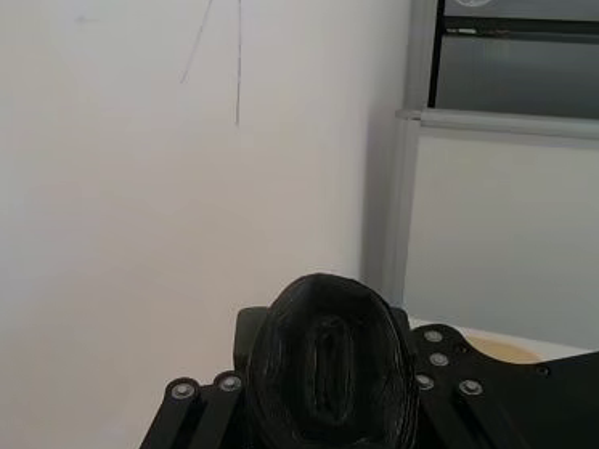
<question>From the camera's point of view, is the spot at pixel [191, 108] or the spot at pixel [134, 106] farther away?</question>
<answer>Looks like the spot at pixel [191, 108].</answer>
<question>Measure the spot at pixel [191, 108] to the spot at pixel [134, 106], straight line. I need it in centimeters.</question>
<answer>Roughly 6.5 centimetres.</answer>
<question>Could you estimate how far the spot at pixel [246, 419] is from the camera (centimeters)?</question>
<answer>The spot at pixel [246, 419] sits about 14.7 centimetres away.</answer>
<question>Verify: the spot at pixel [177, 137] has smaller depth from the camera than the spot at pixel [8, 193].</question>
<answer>No</answer>
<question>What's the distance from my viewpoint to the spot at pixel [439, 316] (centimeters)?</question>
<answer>100.4 centimetres or so.</answer>
